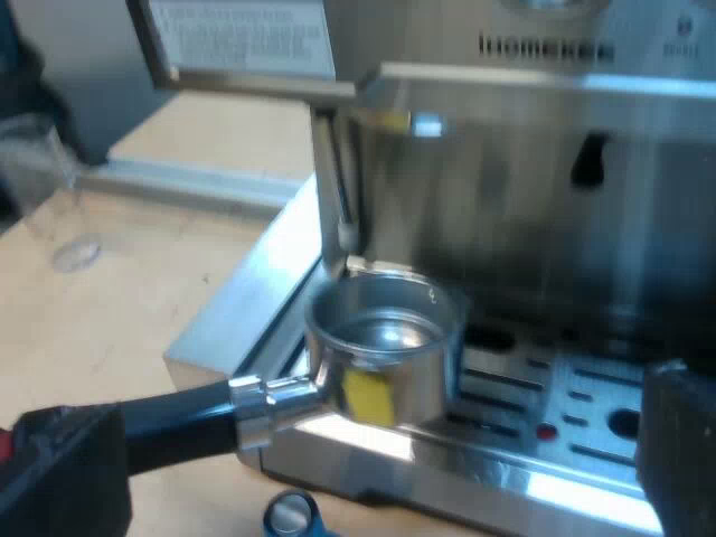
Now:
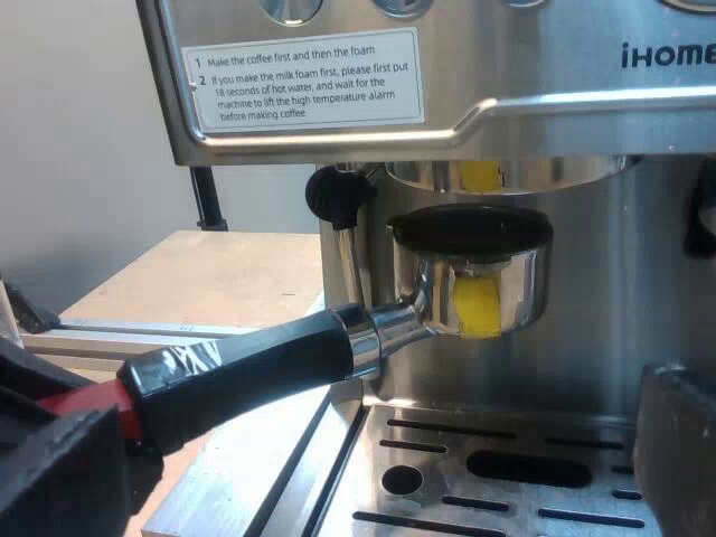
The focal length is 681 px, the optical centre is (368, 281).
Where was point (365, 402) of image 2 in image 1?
[348, 265]
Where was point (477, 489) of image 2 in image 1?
hidden
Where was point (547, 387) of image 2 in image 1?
[497, 263]
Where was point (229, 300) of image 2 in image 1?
[261, 149]
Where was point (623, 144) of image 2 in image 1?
[484, 109]
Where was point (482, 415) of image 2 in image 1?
[443, 281]
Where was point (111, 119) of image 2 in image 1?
out of view
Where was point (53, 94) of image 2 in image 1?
out of view
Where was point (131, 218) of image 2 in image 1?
hidden
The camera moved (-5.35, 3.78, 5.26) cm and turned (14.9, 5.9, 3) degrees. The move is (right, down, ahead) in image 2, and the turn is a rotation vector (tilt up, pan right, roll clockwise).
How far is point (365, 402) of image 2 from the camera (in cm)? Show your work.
Same point in image 1: (348, 265)
Lens distortion: small
Without the rotation = (348, 265) rotated by (-14.9, -5.9, -3) degrees = (279, 449)
Shift in x = 279 − 365 = -86 px
Pixels from centre = 279 − 368 = -89 px
Depth = (focal length × move right − pixels from centre × move ahead) / shift = (681 × (-5.35) − (-89) × 5.26) / (-86) = (-3643.35 − (-468.14)) / (-86) = -3175.21 / (-86) = 36.9 cm
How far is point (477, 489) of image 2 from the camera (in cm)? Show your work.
Same point in image 1: hidden, so can't triangulate
Depth by eye ≈ 30.9 cm
